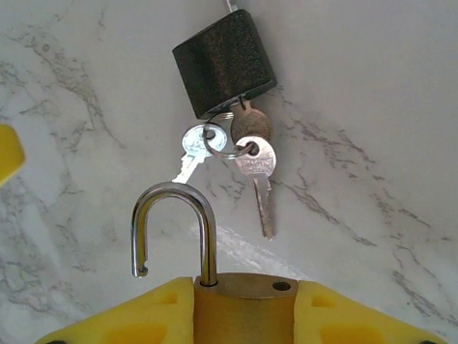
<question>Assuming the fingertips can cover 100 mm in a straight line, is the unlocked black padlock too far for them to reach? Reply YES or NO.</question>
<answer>NO</answer>
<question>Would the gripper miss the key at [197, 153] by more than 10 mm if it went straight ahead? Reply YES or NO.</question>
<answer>YES</answer>
